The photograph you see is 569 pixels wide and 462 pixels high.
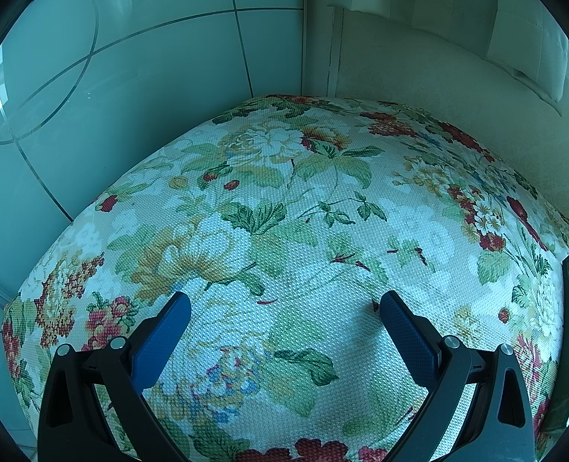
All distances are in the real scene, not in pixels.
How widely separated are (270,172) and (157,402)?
184 mm

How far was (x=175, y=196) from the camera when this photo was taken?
0.565ft

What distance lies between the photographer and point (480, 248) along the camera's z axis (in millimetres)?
136

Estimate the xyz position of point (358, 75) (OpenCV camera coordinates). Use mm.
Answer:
(170, -362, 422)

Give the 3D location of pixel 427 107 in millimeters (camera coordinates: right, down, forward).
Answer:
(304, -264, 364)

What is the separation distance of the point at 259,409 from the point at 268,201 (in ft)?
0.442

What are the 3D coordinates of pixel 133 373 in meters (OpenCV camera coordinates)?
(-0.052, 0.049, 0.054)

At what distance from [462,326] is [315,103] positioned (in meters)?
0.312

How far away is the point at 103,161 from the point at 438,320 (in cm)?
39.4

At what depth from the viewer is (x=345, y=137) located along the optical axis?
22.5cm

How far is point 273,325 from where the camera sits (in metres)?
0.113

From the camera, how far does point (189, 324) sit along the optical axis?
11.1 cm

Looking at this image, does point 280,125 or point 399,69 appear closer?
point 280,125

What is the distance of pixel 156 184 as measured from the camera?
183 mm

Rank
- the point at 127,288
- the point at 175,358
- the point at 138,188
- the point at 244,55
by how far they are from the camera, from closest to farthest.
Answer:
the point at 175,358 → the point at 127,288 → the point at 138,188 → the point at 244,55

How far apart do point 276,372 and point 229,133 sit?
23.2 cm

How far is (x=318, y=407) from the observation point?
8.6cm

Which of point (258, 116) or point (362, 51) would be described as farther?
point (362, 51)

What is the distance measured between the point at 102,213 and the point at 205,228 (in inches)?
4.59

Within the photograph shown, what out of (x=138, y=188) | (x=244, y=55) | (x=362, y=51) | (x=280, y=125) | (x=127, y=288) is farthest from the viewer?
(x=362, y=51)

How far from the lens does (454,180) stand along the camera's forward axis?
0.187 m

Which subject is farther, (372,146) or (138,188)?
(372,146)

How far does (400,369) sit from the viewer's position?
0.094m
